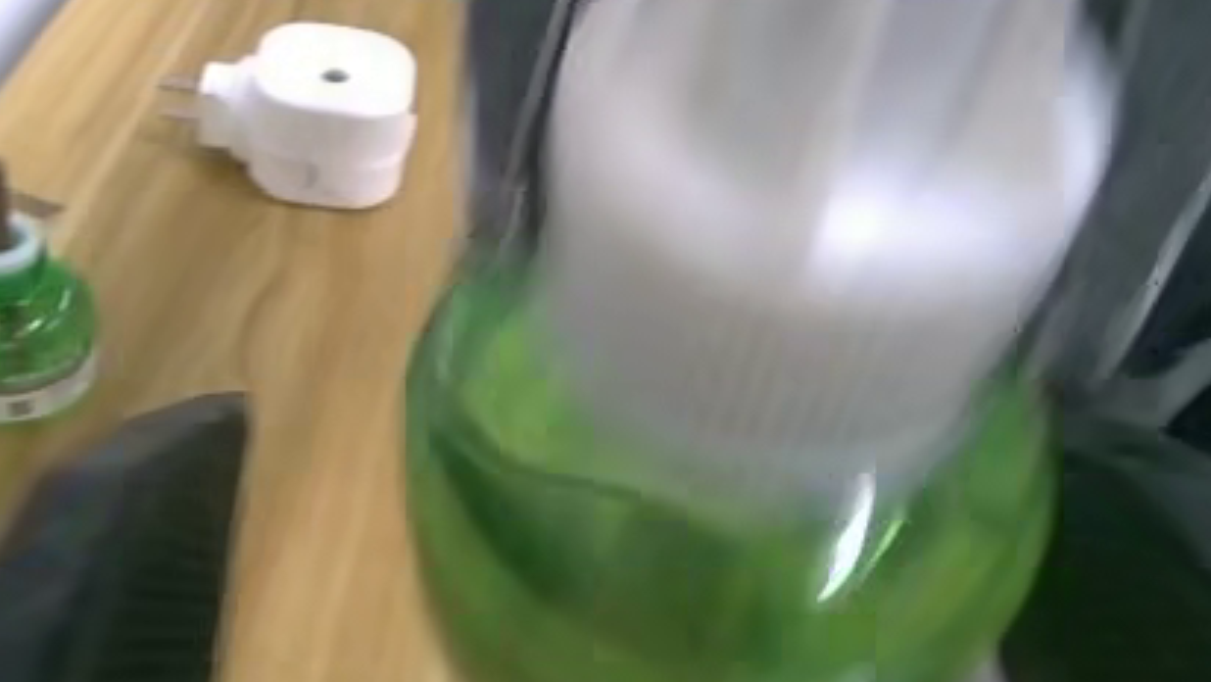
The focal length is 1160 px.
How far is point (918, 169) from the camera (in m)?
0.059
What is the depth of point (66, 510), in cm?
7.7
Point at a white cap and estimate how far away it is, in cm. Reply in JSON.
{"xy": [724, 95], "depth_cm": 5.8}
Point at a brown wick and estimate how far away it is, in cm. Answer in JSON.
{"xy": [1, 242], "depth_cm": 29.5}
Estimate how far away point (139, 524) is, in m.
0.076
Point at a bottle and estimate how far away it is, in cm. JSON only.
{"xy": [13, 316], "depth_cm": 29.9}
